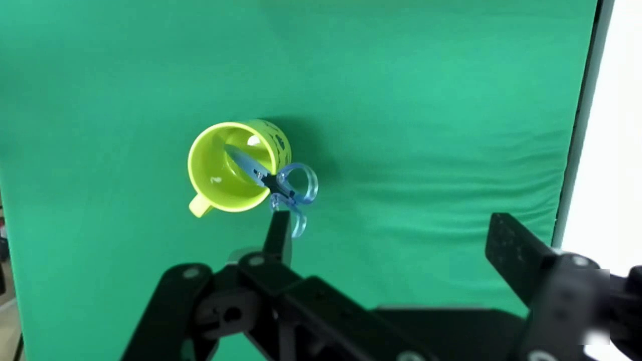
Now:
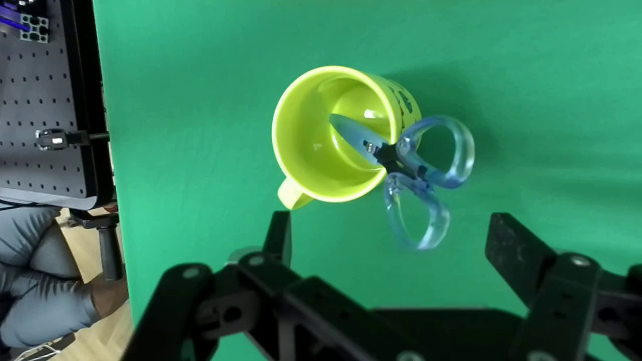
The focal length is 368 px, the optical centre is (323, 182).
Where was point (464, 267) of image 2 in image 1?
[320, 249]
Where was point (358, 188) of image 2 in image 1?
[251, 202]
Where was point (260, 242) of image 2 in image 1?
[164, 244]
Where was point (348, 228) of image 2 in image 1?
[239, 228]
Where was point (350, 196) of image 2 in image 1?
[245, 207]
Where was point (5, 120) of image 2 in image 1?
out of view
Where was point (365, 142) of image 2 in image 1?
[255, 171]
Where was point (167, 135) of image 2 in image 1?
[67, 153]
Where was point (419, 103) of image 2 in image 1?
[288, 138]
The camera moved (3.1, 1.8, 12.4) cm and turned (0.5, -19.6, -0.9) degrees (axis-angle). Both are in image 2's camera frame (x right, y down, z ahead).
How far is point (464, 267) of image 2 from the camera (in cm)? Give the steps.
Same point in image 1: (320, 249)
Lens distortion: small
Without the rotation = (320, 249) rotated by (-0.5, 19.6, 0.9) degrees = (450, 257)
Parallax in x = 450 − 464 = -14 px
Pixels from centre = 450 − 323 = 127 px
Depth = (focal length × move right − pixels from centre × move ahead) / parallax = (368 × 3.1 − 127 × 12.4) / (-14) = (1140.8 − 1574.8) / (-14) = -434 / (-14) = 31.0 cm
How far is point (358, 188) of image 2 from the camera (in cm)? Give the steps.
Same point in image 1: (251, 202)
Lens distortion: small
Without the rotation = (251, 202) rotated by (-0.5, 19.6, 0.9) degrees = (378, 205)
Parallax in x = 378 − 358 = 20 px
Pixels from centre = 378 − 323 = 55 px
Depth = (focal length × move right − pixels from centre × move ahead) / parallax = (368 × 3.1 − 55 × 12.4) / 20 = (1140.8 − 682) / 20 = 458.8 / 20 = 22.9 cm
